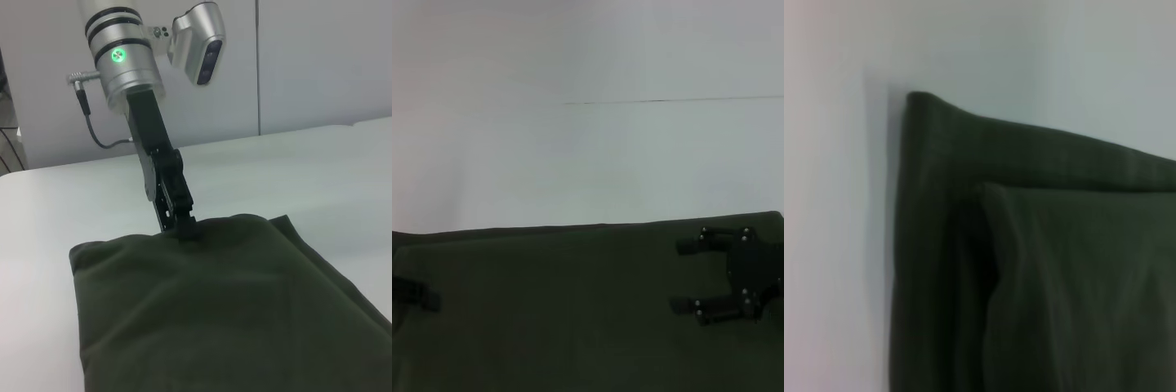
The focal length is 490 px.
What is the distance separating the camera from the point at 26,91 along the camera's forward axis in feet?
2.64

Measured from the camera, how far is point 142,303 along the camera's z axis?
41.8 cm

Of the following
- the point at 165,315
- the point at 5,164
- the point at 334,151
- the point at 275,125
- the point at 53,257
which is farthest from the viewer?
the point at 5,164

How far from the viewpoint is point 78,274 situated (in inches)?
19.20

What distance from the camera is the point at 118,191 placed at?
2.264 feet

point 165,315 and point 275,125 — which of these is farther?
point 275,125

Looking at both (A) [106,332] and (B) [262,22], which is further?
(B) [262,22]

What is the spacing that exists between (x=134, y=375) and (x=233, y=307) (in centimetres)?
9.9

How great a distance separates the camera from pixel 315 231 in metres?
0.54

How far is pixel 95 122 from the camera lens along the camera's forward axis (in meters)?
0.84

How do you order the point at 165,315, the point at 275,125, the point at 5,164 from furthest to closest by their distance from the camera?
the point at 5,164 → the point at 275,125 → the point at 165,315

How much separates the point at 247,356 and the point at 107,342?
0.355 feet

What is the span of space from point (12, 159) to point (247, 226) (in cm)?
155.5

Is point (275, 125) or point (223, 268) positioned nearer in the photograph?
point (223, 268)

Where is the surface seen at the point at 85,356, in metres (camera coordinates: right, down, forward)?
(-0.083, 0.123, 0.381)

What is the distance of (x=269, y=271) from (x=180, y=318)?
0.10 metres

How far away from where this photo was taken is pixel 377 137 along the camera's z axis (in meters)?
0.81

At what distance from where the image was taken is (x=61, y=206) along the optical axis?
25.96 inches

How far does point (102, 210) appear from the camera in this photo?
63.6cm

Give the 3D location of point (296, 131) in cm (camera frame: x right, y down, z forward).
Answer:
(17.8, -11.4, 87.6)

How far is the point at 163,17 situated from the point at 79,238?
16.10 inches

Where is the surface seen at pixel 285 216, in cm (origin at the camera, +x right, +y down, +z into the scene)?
(10.1, 2.3, 55.7)

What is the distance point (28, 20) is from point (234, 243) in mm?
504
